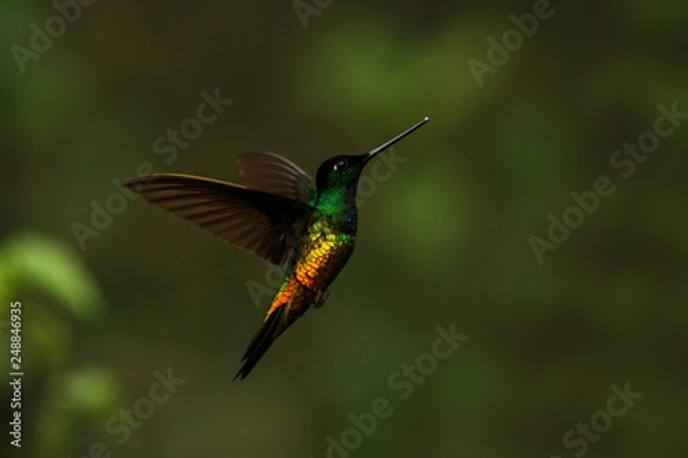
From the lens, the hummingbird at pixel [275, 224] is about 521 millimetres away.
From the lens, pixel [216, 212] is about 493 millimetres away.
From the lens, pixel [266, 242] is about 515 millimetres away.
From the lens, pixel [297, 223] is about 519 millimetres away.
